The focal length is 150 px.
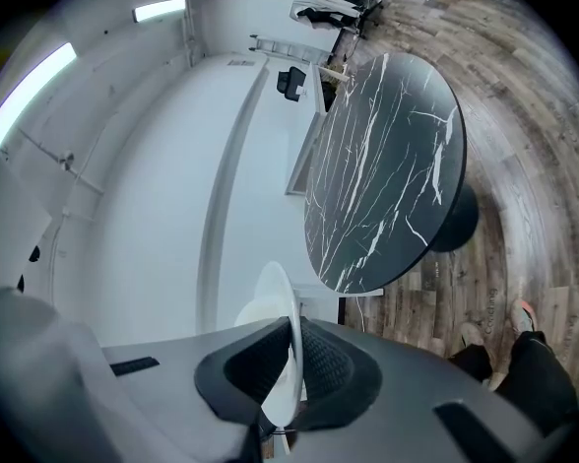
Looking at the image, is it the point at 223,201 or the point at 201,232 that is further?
the point at 223,201

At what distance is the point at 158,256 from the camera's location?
113.3cm

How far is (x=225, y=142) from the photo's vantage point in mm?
1520

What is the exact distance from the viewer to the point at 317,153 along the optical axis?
719 mm

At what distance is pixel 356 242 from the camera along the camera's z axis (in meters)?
0.35

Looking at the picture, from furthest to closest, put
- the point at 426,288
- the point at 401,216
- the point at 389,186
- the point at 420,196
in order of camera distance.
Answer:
1. the point at 426,288
2. the point at 389,186
3. the point at 401,216
4. the point at 420,196

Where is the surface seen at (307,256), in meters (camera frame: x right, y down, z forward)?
(0.187, 0.258, 1.497)

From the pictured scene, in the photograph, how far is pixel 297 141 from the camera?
111.4 cm

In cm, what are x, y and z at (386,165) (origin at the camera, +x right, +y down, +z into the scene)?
(19.8, -13.8, 26.1)

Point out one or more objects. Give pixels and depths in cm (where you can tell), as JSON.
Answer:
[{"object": "table", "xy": [387, 184], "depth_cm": 25.9}, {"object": "floor", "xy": [530, 135]}, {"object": "plate", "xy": [279, 302]}]

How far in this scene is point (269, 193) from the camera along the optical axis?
62.11 inches

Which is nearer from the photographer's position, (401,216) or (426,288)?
(401,216)

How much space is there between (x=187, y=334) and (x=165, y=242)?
0.88 metres

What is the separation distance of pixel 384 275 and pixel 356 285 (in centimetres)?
9.1

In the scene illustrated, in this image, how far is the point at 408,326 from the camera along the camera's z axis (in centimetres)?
68.9

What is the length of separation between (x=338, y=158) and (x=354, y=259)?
0.36 metres

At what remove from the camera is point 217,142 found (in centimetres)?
150.3

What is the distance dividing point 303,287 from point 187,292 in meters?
1.05
